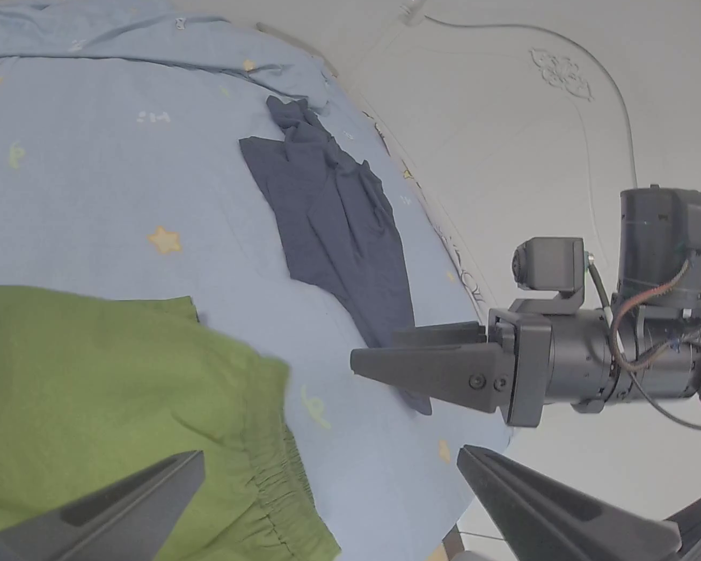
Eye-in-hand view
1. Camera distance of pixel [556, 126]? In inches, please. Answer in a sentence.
From where the picture was taken, pixel [556, 126] is about 22.4 inches away.
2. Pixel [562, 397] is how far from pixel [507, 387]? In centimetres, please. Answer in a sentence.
Going straight from pixel [507, 387] to pixel [562, 397] covers 4.5 centimetres.
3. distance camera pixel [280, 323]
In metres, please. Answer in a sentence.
From the viewpoint of this photo, pixel [280, 323] is 0.296 metres away.
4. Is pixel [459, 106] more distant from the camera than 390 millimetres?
yes
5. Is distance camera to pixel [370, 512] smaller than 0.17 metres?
no
